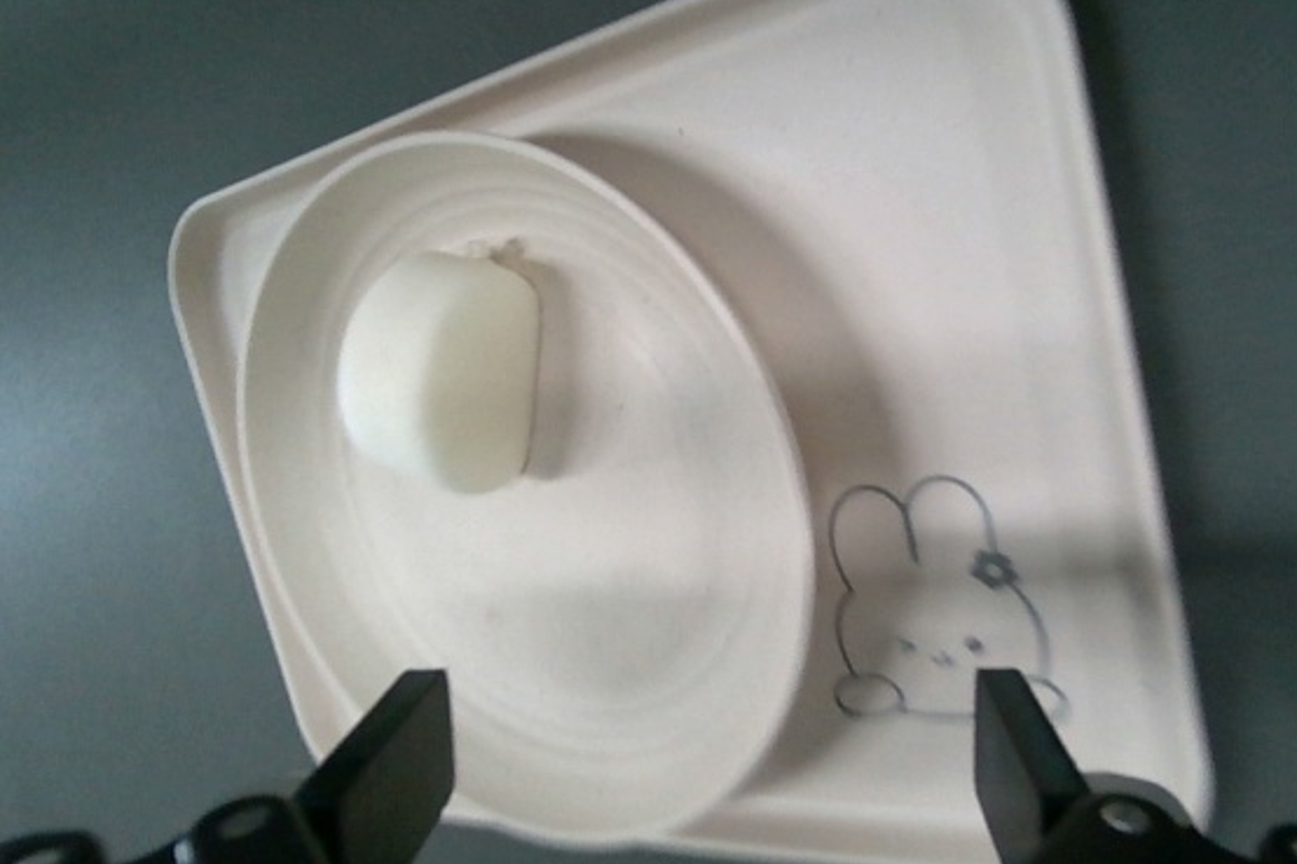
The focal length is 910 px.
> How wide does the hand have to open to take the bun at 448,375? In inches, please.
Something like 2.1in.
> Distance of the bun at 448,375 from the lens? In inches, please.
The depth is 9.3in.
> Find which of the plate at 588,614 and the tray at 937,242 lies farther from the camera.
The plate is the more distant one.
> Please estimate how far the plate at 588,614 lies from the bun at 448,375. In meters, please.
About 0.087m apart.
